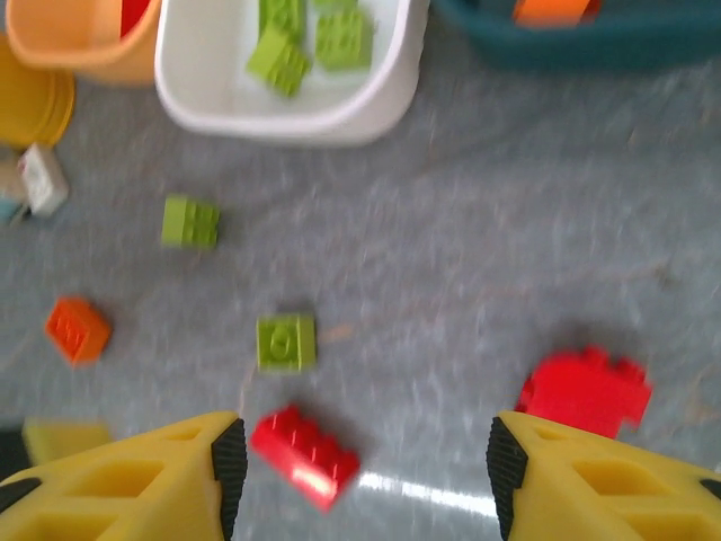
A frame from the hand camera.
Query: If some code reports x(the green brick at pixel (286, 335)) > x(the orange lego at pixel (76, 327)) for this photo, which way across the image, right or left, does its x-axis run?
Result: right
Query: If the wrist camera were aimed at the orange lego at pixel (76, 327), which way should it pan to aim at the green brick at pixel (286, 335), right or left?
Result: right
